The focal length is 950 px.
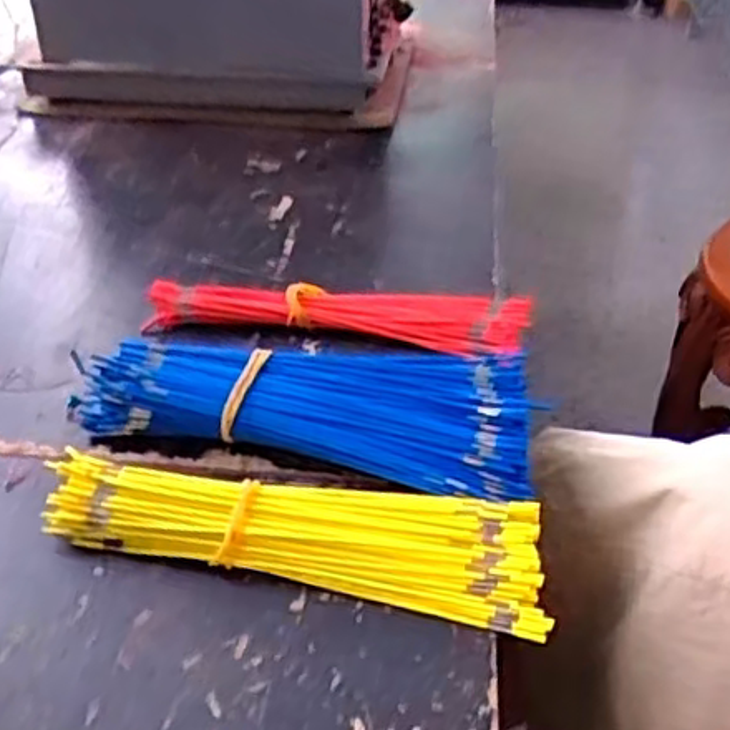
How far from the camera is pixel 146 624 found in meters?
0.442

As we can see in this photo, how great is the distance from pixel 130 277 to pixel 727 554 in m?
0.440

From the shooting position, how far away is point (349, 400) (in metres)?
0.519

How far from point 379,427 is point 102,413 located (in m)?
0.153

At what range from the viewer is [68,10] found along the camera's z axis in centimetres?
102.1

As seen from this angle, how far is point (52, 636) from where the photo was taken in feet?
1.439

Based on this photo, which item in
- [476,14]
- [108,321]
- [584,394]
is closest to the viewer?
[108,321]

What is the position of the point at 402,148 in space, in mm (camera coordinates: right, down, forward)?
(33, -192, 836)

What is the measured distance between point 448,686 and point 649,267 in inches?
52.75

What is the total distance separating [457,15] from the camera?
123.3 centimetres

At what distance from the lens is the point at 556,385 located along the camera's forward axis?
158.9cm

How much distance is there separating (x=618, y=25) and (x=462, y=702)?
2.559 meters

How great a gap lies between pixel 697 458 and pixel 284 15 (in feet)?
2.281

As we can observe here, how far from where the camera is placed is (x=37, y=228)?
0.747m

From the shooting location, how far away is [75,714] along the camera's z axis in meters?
0.409

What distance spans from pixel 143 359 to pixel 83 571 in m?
0.129

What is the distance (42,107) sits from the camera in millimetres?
892

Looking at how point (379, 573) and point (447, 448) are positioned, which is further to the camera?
point (447, 448)

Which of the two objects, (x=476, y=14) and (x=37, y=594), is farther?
(x=476, y=14)

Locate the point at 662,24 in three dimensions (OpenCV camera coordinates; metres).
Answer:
(0.854, -0.979, 2.656)

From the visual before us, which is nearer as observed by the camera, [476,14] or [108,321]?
[108,321]

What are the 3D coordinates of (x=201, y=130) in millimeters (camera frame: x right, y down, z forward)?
(-147, -212, 859)

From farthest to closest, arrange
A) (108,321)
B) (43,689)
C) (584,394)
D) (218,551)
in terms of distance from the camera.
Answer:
1. (584,394)
2. (108,321)
3. (218,551)
4. (43,689)
